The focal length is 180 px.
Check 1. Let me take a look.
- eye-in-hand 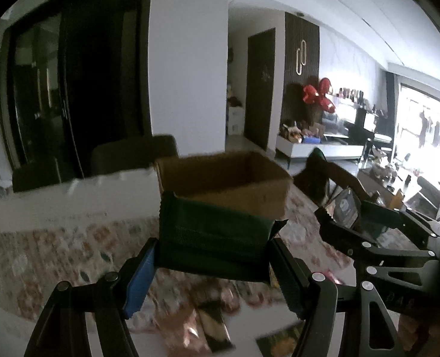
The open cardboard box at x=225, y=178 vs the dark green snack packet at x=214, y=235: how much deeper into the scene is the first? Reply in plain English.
The gap is 0.334 m.
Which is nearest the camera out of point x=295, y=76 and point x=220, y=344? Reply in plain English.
Point x=220, y=344 is nearer the lens.
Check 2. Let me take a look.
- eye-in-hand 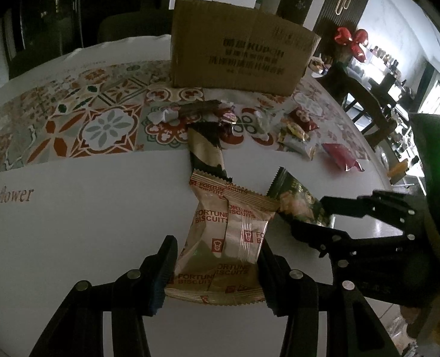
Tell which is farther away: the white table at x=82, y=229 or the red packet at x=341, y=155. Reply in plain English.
It would be the red packet.
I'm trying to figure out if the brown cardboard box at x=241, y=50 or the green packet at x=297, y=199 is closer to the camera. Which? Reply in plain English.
The green packet, by the look of it.
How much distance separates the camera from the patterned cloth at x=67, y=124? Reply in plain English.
About 0.194 m from the camera.
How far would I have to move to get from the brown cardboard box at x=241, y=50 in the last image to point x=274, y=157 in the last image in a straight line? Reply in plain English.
About 0.172 m, straight-line.
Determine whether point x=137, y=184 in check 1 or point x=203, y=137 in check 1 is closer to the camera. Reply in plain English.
Point x=137, y=184 in check 1 is in front.
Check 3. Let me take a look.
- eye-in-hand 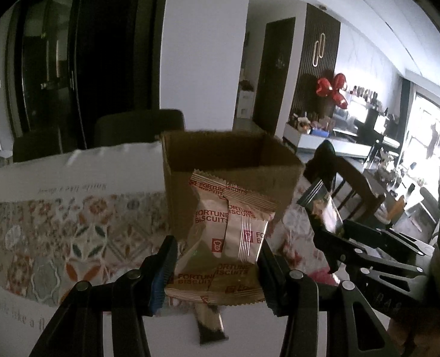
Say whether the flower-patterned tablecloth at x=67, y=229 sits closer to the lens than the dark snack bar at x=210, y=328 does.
no
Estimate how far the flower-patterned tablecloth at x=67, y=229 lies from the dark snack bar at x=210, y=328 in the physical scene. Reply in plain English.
Looks like 0.352 m.
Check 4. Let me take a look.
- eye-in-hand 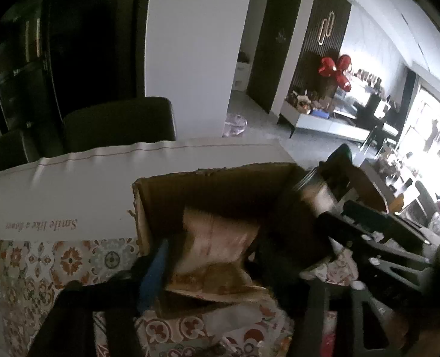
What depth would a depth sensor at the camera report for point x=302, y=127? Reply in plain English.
2.113 m, roughly.
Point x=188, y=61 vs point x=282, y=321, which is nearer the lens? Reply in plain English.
The closer one is point x=282, y=321.
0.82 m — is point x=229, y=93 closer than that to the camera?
no
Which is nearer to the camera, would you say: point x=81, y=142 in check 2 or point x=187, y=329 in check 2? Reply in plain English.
Point x=187, y=329 in check 2 is the nearer one.
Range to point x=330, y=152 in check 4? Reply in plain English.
2.213 m or so.
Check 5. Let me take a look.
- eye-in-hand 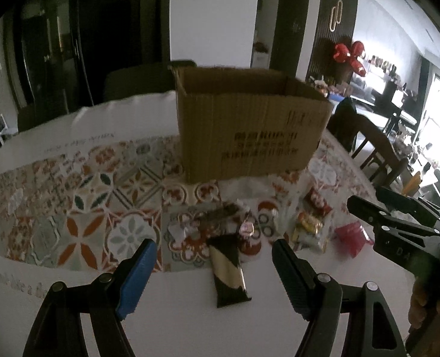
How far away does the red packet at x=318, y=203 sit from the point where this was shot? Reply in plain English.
About 0.266 m from the camera.
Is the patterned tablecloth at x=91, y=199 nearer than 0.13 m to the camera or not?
no
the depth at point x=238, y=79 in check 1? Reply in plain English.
Maybe 3.498 m.
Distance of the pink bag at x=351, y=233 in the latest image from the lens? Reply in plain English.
About 0.224 m from the camera.
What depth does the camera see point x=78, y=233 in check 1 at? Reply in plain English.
I'd estimate 0.357 m.
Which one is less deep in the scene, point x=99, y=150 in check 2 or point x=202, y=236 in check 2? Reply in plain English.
That's point x=202, y=236 in check 2.
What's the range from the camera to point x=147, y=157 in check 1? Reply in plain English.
0.693 m, roughly.
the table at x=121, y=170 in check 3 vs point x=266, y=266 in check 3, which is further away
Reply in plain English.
The table at x=121, y=170 in check 3 is farther.
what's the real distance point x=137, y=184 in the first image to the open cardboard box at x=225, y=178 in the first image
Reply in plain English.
Approximately 0.319 m.
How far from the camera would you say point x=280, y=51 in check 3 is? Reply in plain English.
2.358 m from the camera.
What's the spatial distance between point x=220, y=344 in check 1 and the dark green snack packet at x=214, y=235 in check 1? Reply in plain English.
They're about 0.211 m apart.
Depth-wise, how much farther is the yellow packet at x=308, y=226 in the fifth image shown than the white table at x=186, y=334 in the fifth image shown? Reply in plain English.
by 0.090 m
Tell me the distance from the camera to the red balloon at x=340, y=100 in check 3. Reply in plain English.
1.984 m or so.
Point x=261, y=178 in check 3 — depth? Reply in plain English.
Roughly 0.278 m.
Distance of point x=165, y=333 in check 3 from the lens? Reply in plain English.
The depth is 0.179 m.
